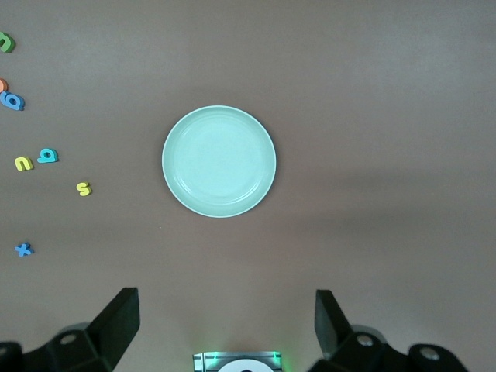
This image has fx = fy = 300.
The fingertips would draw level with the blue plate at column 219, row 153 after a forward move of 38.6 centimetres.
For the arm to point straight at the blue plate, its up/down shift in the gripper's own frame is 7.7 centimetres up.
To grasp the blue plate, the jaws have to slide left.
